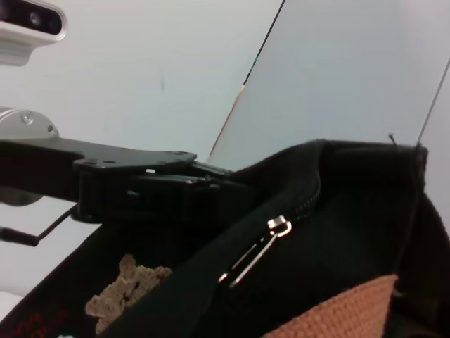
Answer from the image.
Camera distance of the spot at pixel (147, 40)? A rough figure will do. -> In camera coordinates, the spot at pixel (147, 40) has a depth of 0.71 m.
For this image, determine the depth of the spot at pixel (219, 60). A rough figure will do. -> The camera depth at the spot at pixel (219, 60) is 0.75 m.
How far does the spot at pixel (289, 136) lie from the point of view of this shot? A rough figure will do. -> The spot at pixel (289, 136) has a depth from the camera of 0.69 m.
